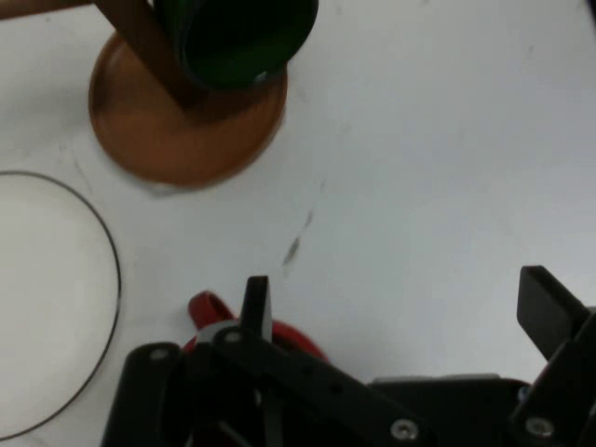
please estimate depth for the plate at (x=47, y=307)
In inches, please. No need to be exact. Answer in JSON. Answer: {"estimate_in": 16}
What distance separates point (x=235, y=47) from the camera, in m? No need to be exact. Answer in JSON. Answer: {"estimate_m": 0.37}
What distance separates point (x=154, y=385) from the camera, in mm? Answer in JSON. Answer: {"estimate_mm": 116}
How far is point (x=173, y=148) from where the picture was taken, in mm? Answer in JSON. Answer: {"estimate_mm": 405}
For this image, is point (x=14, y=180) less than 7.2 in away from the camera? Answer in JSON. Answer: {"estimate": false}
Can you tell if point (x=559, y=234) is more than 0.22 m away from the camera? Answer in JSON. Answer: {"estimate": true}
